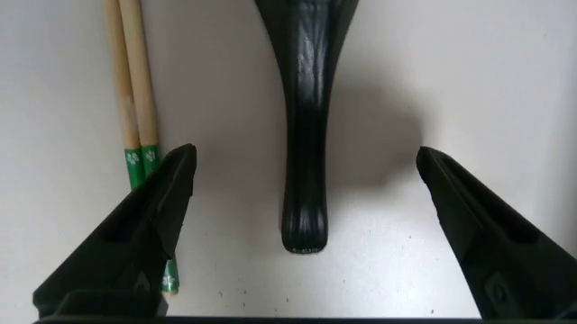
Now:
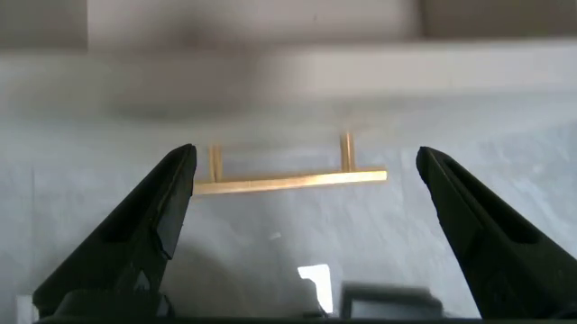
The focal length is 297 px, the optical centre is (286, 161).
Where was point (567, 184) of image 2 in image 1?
out of view
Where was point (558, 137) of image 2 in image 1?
out of view
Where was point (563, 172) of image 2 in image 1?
out of view
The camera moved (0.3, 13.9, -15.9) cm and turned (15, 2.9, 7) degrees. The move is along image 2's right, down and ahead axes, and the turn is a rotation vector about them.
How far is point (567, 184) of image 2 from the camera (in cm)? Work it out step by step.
Same point in image 1: out of view, so can't triangulate
Estimated depth ≈ 71.2 cm
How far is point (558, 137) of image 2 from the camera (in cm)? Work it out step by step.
Same point in image 1: out of view, so can't triangulate
Estimated depth ≈ 72.1 cm
